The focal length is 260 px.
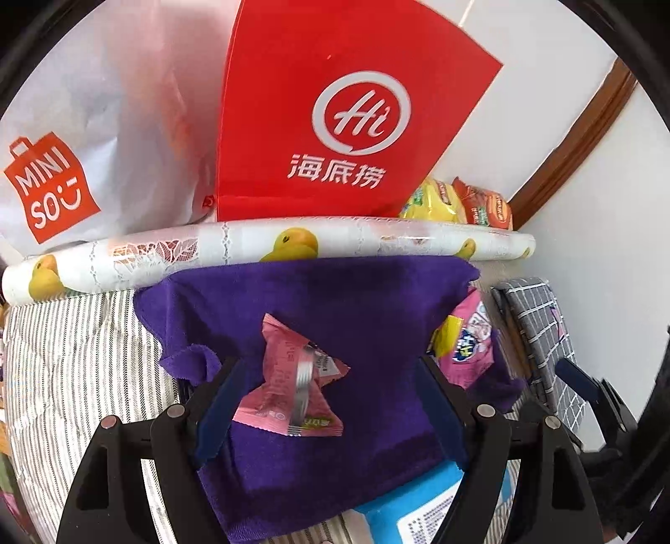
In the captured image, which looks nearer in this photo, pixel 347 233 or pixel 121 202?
pixel 121 202

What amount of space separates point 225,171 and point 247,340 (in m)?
0.149

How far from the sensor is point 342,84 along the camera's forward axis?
145 millimetres

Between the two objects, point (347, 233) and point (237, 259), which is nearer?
point (237, 259)

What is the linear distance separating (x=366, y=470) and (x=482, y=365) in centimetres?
14.5

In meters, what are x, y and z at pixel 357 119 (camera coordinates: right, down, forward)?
(0.022, -0.141, 0.177)

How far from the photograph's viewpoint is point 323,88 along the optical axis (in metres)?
0.146

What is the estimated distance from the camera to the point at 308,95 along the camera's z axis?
15.0 cm

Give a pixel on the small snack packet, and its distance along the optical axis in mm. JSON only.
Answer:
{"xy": [293, 389], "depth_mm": 151}

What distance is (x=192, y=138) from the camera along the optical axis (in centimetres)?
18.7

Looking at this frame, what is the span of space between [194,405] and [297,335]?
11.9 centimetres

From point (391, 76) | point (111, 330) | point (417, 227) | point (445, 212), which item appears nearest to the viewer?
point (391, 76)

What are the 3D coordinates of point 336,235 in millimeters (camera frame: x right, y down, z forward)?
(6, -50, 232)

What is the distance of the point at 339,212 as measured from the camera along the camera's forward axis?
279 mm

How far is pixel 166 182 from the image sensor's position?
175 mm

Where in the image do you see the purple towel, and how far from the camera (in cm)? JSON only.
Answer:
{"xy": [369, 310], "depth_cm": 26.4}

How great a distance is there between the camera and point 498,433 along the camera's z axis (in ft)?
0.186

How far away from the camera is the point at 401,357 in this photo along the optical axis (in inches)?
9.81

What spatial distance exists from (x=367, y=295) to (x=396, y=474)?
17.9 cm
